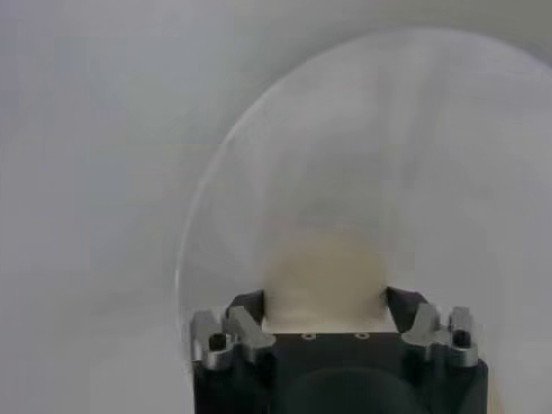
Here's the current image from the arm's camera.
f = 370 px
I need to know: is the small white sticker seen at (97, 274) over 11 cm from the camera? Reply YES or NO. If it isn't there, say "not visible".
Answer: not visible
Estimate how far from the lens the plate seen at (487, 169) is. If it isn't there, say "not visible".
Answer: 23.4 cm.
